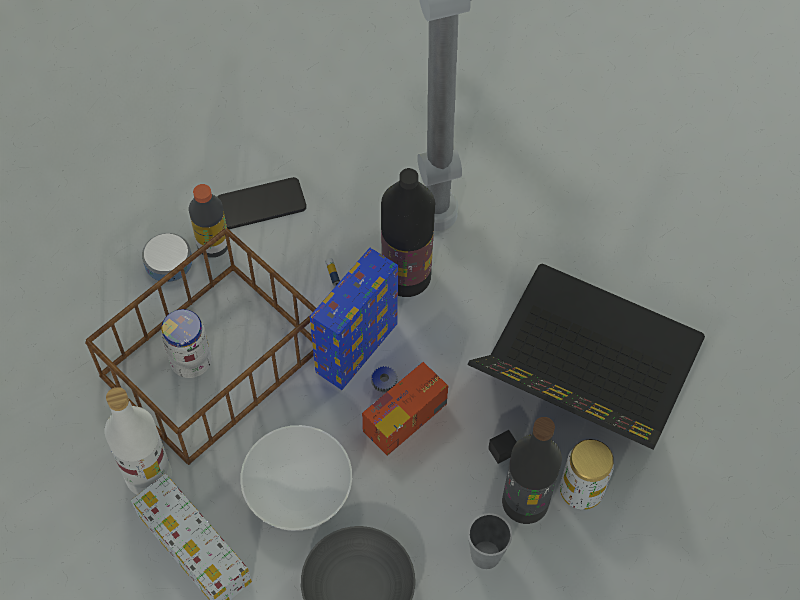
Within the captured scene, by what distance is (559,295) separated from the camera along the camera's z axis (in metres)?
2.37

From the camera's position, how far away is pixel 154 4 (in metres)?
2.70

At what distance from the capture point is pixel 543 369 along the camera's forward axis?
229.8 centimetres

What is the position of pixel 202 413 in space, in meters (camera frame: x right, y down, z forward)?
(-0.310, 0.178, 2.124)

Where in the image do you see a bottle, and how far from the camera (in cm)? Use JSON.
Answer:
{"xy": [408, 231], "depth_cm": 218.9}

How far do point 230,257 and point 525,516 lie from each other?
0.68 metres

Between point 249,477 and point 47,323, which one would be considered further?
point 47,323

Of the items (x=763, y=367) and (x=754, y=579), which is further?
(x=763, y=367)

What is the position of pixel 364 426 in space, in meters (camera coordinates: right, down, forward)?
(-0.058, 0.208, 2.227)

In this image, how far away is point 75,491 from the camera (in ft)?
7.21

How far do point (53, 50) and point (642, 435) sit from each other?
1.37 metres

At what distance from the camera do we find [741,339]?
2344 mm

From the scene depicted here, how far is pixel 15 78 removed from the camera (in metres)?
2.60

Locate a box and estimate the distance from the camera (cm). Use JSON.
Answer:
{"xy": [405, 408], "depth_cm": 219.1}

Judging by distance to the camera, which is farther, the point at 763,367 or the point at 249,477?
the point at 763,367

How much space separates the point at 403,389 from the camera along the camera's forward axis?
220.8 cm

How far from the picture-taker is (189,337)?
2194 millimetres

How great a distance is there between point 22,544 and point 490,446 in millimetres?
766

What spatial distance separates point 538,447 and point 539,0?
110.8 cm
